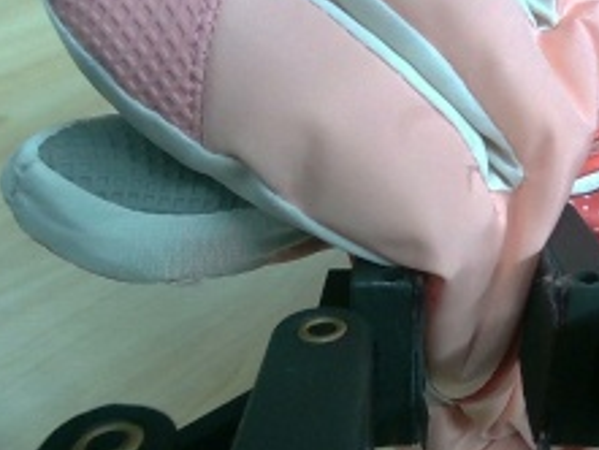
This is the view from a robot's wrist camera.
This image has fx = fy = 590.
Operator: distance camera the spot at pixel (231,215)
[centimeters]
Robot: 8.7
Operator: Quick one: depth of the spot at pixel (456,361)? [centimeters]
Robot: 9.2
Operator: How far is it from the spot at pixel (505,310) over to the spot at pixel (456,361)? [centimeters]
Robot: 1.2
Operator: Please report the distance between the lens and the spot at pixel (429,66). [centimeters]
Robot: 7.7
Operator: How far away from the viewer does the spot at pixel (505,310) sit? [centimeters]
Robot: 8.7
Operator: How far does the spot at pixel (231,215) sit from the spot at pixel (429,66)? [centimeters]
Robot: 3.5
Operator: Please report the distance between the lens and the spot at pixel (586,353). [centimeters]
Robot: 7.3
